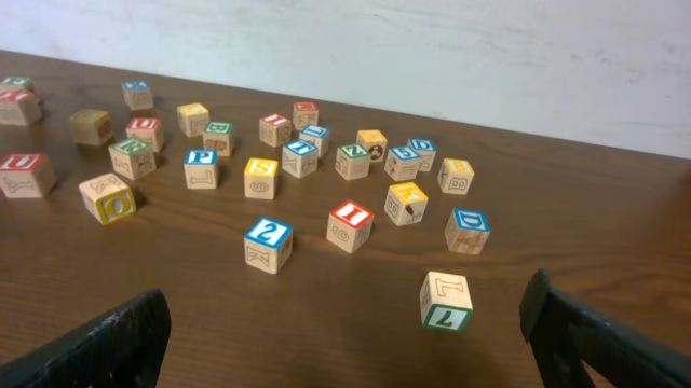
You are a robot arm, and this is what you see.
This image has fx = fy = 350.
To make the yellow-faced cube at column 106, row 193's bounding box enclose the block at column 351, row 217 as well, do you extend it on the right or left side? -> right
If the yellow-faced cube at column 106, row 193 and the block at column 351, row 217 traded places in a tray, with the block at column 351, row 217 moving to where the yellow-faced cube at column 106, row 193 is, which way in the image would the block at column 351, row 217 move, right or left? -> left
